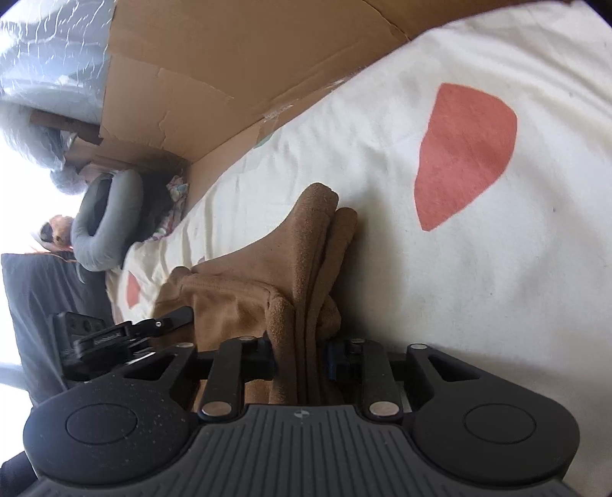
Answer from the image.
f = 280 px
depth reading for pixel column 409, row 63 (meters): 0.13
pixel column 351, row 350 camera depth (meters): 0.10
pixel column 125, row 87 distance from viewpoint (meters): 0.27
